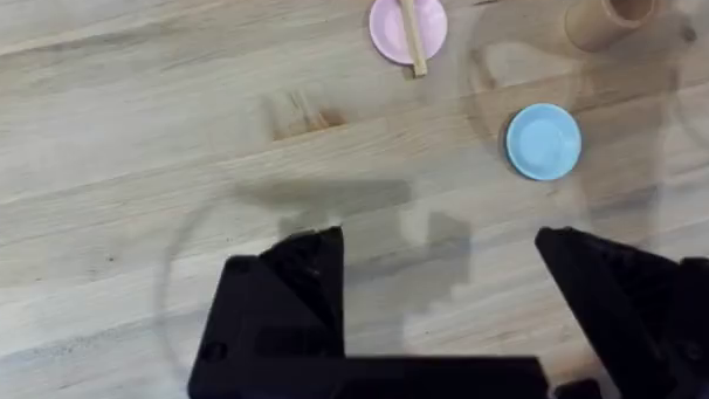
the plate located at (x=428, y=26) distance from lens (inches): 17.2
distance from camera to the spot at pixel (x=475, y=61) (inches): 17.6
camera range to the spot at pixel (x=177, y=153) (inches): 16.1
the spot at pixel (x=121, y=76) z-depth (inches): 15.9
